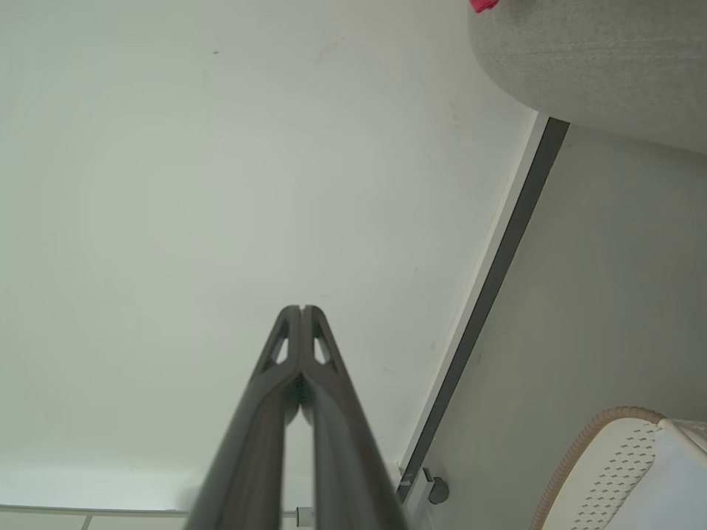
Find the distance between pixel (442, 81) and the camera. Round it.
The camera is 24 in from pixel (442, 81).
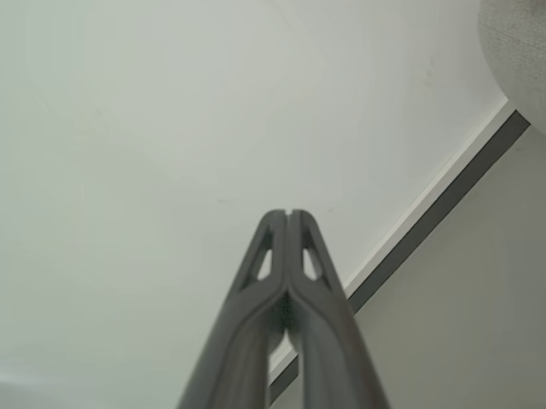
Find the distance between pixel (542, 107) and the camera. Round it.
The camera is 13 in from pixel (542, 107).
